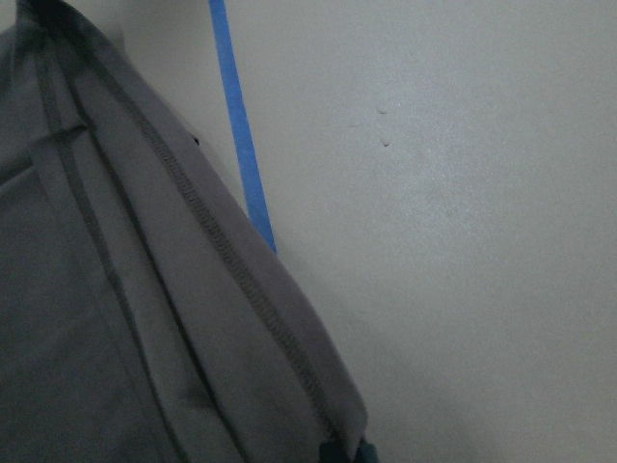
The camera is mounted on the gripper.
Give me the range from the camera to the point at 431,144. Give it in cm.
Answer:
23.7 cm
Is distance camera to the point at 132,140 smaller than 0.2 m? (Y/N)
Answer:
N
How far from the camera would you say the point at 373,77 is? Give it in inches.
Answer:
10.3 in
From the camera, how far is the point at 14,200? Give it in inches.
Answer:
10.0 in
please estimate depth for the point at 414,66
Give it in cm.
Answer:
26.0 cm
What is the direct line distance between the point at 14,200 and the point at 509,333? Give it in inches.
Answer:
10.6 in
